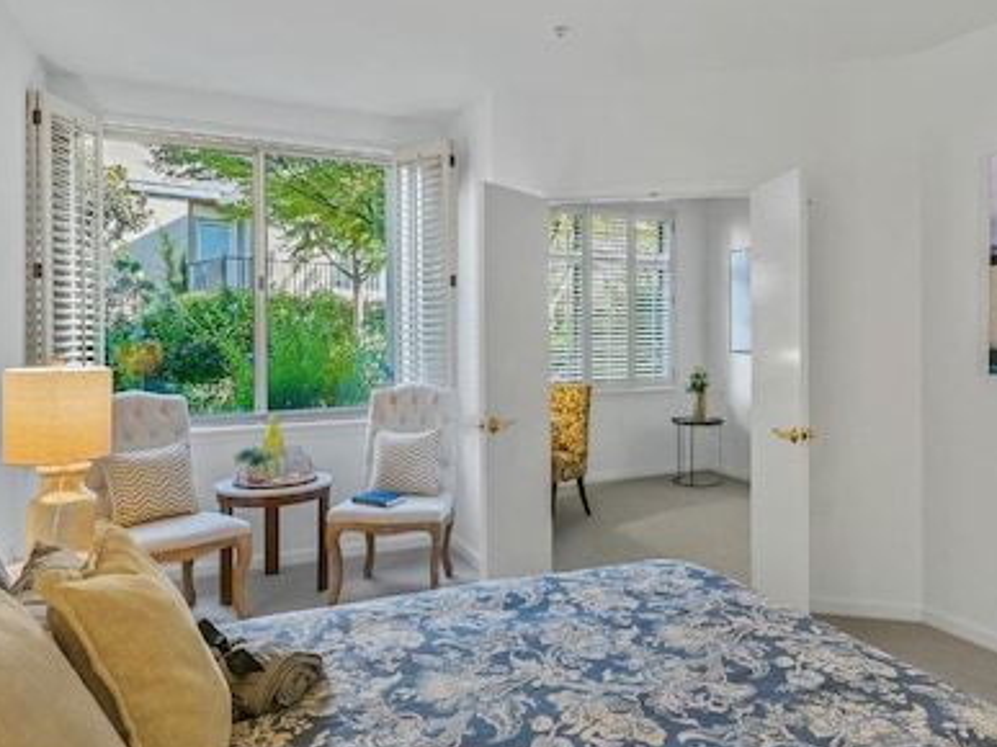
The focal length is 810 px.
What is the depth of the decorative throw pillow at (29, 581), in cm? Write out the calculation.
Edges: (72, 552), (34, 618)
Actual span ≈ 16.2 cm
Span in pixels = √((72 − 34)² + (618 − 552)²) = 76 px
Distance from the camera = focal length × actual span ÷ span in pixels = 810 × 16.2 ÷ 76 = 172.7 cm
